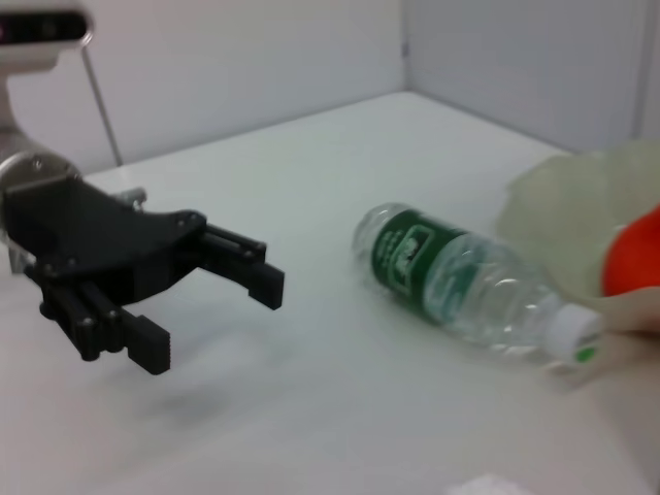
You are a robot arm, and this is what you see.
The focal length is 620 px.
<question>With the bottle at (457,275) in the right hand and the white cap at (571,339) in the left, each pinched across its width, which hand has the larger gap between its fingers, left arm or right arm?</question>
<answer>right arm</answer>
<question>From the camera's view, does putting your hand on the right side of the white cap at (571,339) and pushing move the white cap at (571,339) toward the bottle at (457,275)?</question>
<answer>yes</answer>
<question>A point one quarter of the way from the bottle at (457,275) toward the white cap at (571,339) lies on which side of the bottle at (457,275), left or right?</question>
<answer>right</answer>
<question>Which of the bottle at (457,275) or the white cap at (571,339) would a compact lightbox less easily hold for photographing?</question>
<answer>the bottle</answer>
